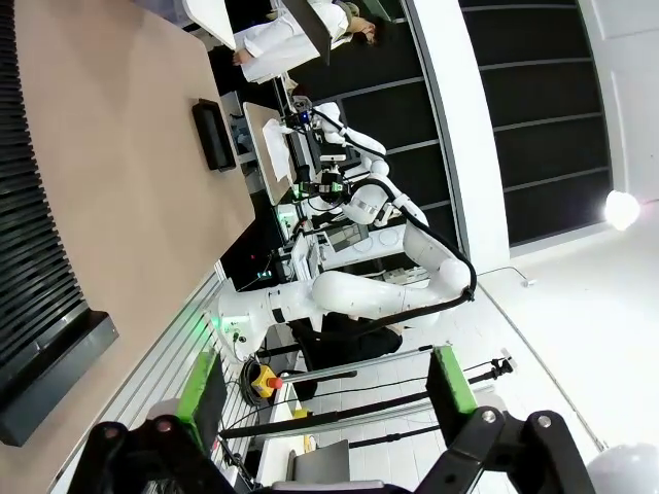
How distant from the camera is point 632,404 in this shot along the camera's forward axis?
2.06 metres

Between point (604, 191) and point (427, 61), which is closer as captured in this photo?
point (427, 61)

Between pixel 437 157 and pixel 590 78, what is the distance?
109.28 inches

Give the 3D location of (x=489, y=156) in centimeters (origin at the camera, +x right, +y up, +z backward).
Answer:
(206.1, 122.8, -438.7)

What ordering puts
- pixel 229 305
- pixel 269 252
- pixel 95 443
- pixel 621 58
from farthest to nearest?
1. pixel 621 58
2. pixel 269 252
3. pixel 229 305
4. pixel 95 443

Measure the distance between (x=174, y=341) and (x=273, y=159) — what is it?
1.61m

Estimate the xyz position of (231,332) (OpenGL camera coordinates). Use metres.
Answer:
(-0.274, -0.225, -1.007)

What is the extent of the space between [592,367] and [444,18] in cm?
417.8

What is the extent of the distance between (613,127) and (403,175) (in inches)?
133.57

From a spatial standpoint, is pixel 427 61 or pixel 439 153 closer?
pixel 427 61

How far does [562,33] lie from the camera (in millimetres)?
3851

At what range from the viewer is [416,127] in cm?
458.3

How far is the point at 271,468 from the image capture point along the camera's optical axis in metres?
0.95

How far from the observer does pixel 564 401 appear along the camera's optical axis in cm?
243.2

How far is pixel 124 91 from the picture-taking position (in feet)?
1.68

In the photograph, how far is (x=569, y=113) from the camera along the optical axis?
427.0 centimetres

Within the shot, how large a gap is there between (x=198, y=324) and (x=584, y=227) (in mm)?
5823

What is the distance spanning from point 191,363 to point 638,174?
19.048 feet

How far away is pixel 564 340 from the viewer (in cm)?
309.0

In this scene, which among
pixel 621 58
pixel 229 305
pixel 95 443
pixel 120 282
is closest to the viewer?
pixel 95 443

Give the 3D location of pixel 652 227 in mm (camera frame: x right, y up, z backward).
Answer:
(4975, 379, -4178)

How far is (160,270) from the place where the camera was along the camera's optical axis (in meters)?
0.54

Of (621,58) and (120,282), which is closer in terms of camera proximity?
(120,282)
